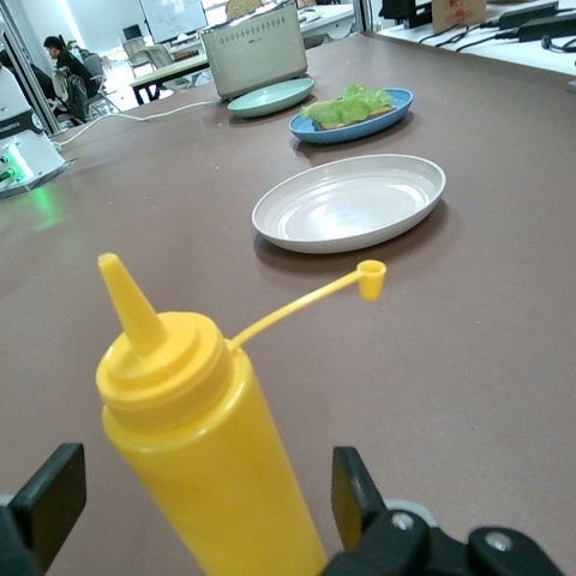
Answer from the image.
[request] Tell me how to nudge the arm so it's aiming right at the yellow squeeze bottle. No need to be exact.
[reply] Left 0.00 meters, up 0.03 meters
